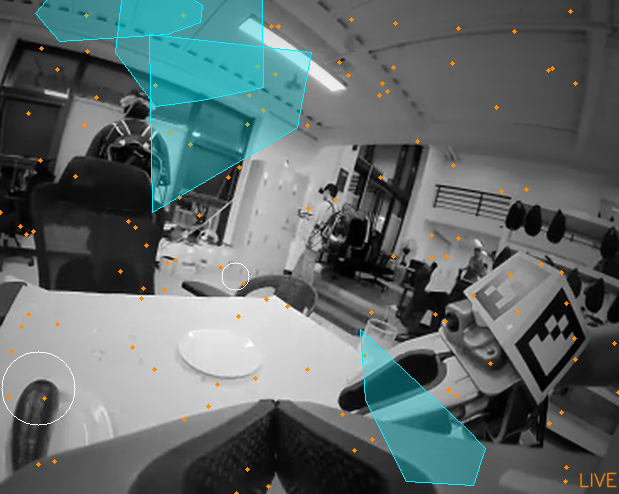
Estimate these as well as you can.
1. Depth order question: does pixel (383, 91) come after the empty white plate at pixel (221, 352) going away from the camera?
Yes.
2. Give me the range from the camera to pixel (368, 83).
2.79 meters.
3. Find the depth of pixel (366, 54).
2.25 meters.
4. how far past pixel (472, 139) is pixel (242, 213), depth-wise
0.84 meters.
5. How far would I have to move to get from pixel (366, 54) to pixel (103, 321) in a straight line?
2.93 meters.
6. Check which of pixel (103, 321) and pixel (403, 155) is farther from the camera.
Pixel (403, 155).
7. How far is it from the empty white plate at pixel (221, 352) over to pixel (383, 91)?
3.01 meters.
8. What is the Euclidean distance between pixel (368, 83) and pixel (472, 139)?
1.44 meters.
